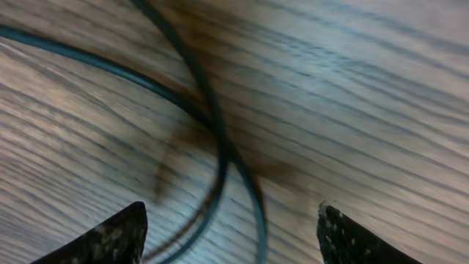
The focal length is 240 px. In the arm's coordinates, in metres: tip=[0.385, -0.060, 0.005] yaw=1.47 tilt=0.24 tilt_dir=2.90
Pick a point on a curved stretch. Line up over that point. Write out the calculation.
Curved stretch: at (20, 36)
Going straight down, the gripper lands at: (232, 200)
Gap right in the picture ≈ -0.081 m
Gap up in the picture ≈ 0.069 m
Picture right, in the arm's axes = (cos(yaw), sin(yaw)) = (cos(1.47), sin(1.47)) = (0.101, 0.995)
Picture up, in the arm's axes = (-sin(yaw), cos(yaw)) = (-0.995, 0.101)
Move = gap right × picture right + gap up × picture up = -0.081 × (0.101, 0.995) + 0.069 × (-0.995, 0.101) = (-0.077, -0.074) m
Goal = tip + move = (0.385, -0.060) + (-0.077, -0.074) = (0.308, -0.134) m
Distance to move = √((-0.077)² + (-0.074)²) = 0.107 m
Lined up already (within 0.02 m)? 0.107 ≥ 0.02, so no
